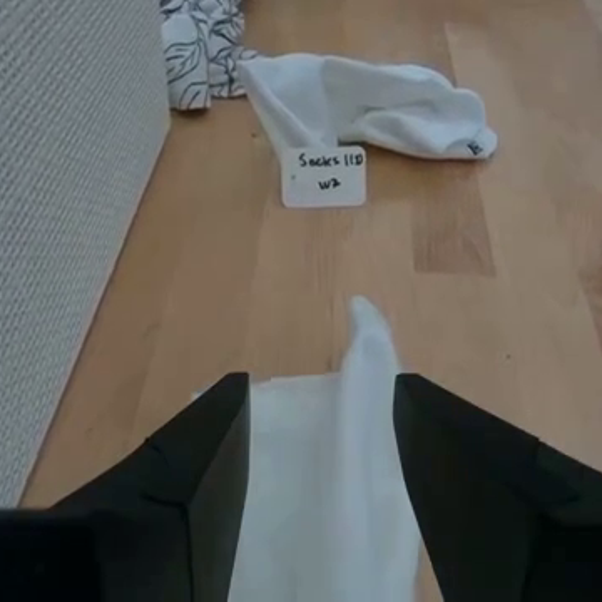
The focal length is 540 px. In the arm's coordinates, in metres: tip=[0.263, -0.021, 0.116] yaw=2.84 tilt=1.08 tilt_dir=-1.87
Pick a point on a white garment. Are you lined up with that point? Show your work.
White garment: at (328, 542)
Where the gripper would land if lowered straight down: (306, 554)
Error right in the picture ≈ 0.008 m
Error up in the picture ≈ 0.005 m
Picture right, in the arm's axes = (cos(yaw), sin(yaw)) = (cos(2.84), sin(2.84)) = (-0.955, 0.297)
Picture up, in the arm's axes = (-sin(yaw), cos(yaw)) = (-0.297, -0.955)
Move = error right × picture right + error up × picture up = 0.008 × (-0.955, 0.297) + 0.005 × (-0.297, -0.955) = (-0.009, -0.002) m
Target = tip + move = (0.263, -0.021) + (-0.009, -0.002) = (0.254, -0.023) m
Distance to move = √((-0.009)² + (-0.002)²) = 0.009 m
Lined up (within 0.02 m)? 0.009 < 0.02, so yes
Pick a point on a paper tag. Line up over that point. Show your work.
Paper tag: at (325, 173)
Where the gripper would land if lowered straight down: (306, 554)
Error right in the picture ≈ 0.018 m
Error up in the picture ≈ 0.211 m
Picture right, in the arm's axes = (cos(yaw), sin(yaw)) = (cos(2.84), sin(2.84)) = (-0.955, 0.297)
Picture up, in the arm's axes = (-sin(yaw), cos(yaw)) = (-0.297, -0.955)
Move = error right × picture right + error up × picture up = 0.018 × (-0.955, 0.297) + 0.211 × (-0.297, -0.955) = (-0.080, -0.196) m
Target = tip + move = (0.263, -0.021) + (-0.080, -0.196) = (0.183, -0.217) m
Distance to move = √((-0.080)² + (-0.196)²) = 0.212 m
Lined up before the move (within 0.02 m)? 0.212 ≥ 0.02, so no
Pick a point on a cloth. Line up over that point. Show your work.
Cloth: at (328, 99)
Where the gripper would land if lowered straight down: (306, 554)
Error right in the picture ≈ 0.020 m
Error up in the picture ≈ 0.247 m
Picture right, in the arm's axes = (cos(yaw), sin(yaw)) = (cos(2.84), sin(2.84)) = (-0.955, 0.297)
Picture up, in the arm's axes = (-sin(yaw), cos(yaw)) = (-0.297, -0.955)
Move = error right × picture right + error up × picture up = 0.020 × (-0.955, 0.297) + 0.247 × (-0.297, -0.955) = (-0.092, -0.230) m
Target = tip + move = (0.263, -0.021) + (-0.092, -0.230) = (0.171, -0.251) m
Distance to move = √((-0.092)² + (-0.230)²) = 0.248 m
Lined up before the move (within 0.02 m)? 0.248 ≥ 0.02, so no
